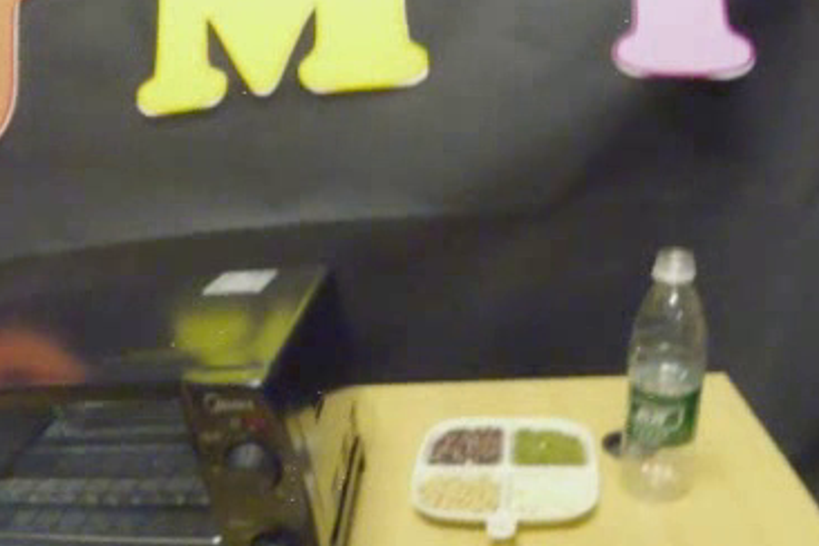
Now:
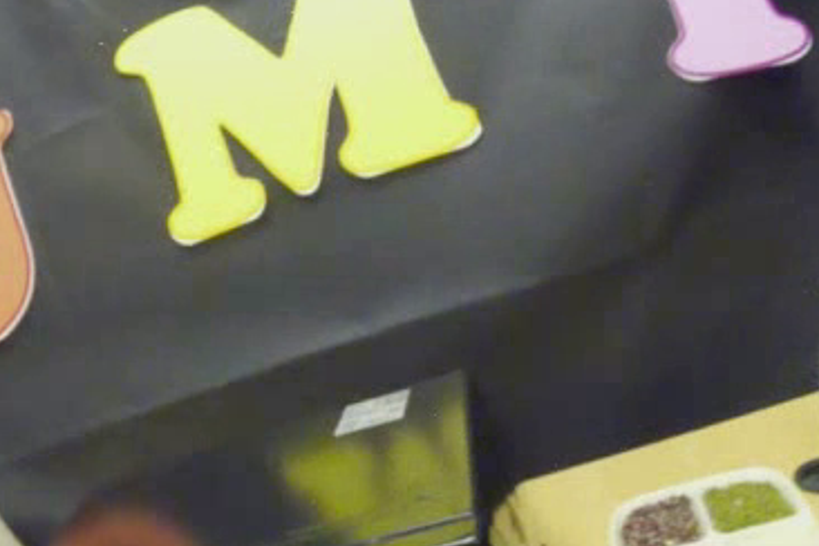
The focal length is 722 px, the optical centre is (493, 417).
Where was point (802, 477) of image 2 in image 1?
[606, 441]
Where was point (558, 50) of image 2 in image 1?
[517, 19]
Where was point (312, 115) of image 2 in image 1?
[287, 28]
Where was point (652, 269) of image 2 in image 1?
[540, 229]
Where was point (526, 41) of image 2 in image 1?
[492, 6]
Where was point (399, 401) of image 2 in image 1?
[265, 277]
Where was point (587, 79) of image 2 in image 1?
[534, 50]
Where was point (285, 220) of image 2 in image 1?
[236, 112]
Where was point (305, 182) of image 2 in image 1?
[263, 84]
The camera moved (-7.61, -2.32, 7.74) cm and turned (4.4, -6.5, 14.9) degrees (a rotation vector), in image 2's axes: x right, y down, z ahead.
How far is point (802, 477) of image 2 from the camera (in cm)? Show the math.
In image 1: (606, 441)
Lens distortion: too large to triangulate
Depth by eye ≈ 58.0 cm
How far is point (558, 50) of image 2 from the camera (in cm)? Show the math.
In image 1: (517, 19)
Lens distortion: too large to triangulate
Depth by eye ≈ 62.6 cm
